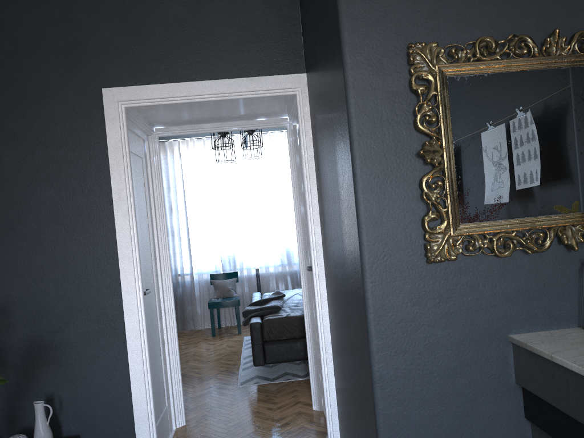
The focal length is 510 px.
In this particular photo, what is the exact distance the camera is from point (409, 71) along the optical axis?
70.2 inches

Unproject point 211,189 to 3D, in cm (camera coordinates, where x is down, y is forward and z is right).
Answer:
(-54, 735, -116)

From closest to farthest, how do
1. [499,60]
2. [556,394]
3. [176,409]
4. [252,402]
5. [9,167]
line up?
1. [556,394]
2. [499,60]
3. [9,167]
4. [176,409]
5. [252,402]

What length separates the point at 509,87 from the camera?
1.79m

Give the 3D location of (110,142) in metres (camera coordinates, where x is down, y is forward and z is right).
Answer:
(-0.47, 2.79, -1.00)

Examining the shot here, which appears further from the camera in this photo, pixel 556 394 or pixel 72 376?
pixel 72 376

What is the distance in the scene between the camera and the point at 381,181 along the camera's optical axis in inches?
70.0

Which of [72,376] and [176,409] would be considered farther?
[176,409]

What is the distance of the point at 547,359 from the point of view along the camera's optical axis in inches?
62.5

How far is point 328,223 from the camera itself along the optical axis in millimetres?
2522

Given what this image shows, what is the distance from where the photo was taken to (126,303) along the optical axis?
9.20 ft

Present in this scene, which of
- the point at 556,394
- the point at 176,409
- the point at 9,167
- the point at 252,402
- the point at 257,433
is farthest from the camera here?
the point at 252,402

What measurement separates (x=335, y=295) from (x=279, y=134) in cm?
523

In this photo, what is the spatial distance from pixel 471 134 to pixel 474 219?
301 mm

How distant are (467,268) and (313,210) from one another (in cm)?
121

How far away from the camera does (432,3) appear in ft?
5.86

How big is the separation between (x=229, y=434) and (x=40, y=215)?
76.4 inches

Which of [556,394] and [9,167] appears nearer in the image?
[556,394]

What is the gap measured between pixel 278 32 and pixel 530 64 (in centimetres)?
154

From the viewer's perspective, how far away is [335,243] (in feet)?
7.79

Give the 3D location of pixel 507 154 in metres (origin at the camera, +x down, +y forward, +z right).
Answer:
(-0.26, 1.79, 0.76)

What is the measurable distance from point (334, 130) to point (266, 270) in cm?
543

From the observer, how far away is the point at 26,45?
2.80 meters
